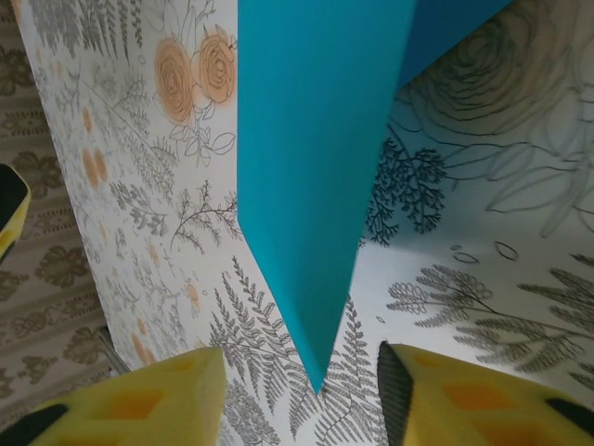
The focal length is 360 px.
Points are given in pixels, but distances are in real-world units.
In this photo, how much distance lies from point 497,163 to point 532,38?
2.5 centimetres

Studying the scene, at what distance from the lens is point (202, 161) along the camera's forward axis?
179mm

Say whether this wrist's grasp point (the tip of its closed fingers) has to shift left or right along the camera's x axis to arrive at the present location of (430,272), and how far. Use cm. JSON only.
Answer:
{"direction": "right", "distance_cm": 3.6}

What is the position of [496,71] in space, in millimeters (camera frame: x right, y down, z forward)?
(42, -32, 76)

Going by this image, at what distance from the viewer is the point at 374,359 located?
12.8cm

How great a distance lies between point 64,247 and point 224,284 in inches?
18.35

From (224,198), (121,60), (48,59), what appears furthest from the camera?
(48,59)

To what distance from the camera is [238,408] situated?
0.237 metres

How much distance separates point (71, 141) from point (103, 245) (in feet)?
0.371

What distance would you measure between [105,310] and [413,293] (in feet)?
1.641

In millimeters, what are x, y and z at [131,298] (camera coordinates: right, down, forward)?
(-171, 77, 365)

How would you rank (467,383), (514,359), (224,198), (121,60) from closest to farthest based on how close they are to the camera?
(467,383) → (514,359) → (224,198) → (121,60)

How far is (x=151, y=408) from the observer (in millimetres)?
69

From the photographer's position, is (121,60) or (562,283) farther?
(121,60)

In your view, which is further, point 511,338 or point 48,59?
point 48,59

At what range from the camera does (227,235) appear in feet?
0.596

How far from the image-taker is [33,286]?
1.723ft

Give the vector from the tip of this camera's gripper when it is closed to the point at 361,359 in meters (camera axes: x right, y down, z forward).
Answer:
(0.022, 0.015, 0.040)

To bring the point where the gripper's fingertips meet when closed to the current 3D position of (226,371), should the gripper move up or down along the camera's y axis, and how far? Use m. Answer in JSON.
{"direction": "down", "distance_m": 0.060}

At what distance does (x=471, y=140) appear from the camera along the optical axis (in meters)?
0.084

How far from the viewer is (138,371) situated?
7.5 centimetres

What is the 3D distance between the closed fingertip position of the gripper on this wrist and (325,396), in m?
0.077

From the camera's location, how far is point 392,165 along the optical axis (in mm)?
101

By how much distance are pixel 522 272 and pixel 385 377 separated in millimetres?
40

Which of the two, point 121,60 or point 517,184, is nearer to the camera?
point 517,184

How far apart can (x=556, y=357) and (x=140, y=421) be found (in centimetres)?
8.9

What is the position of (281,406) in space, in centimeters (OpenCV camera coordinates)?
(-1.0, 9.7, 19.0)
